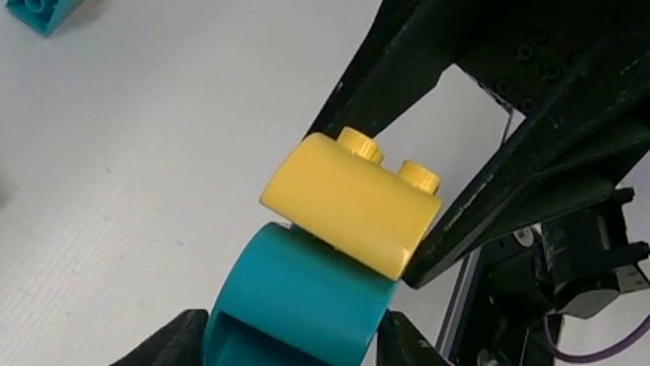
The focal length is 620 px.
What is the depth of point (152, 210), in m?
0.422
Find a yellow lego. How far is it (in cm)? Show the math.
Pixel: (373, 213)
Edges: (289, 156), (424, 233)
Size in the image = √((424 − 289)² + (233 − 156)²) = 155 px
Real size ≈ 3.0 cm
Depth = focal length × real size / size in the image = 620 × 3.0 / 155 = 12.0 cm
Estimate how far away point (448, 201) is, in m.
0.592
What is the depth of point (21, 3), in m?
0.417
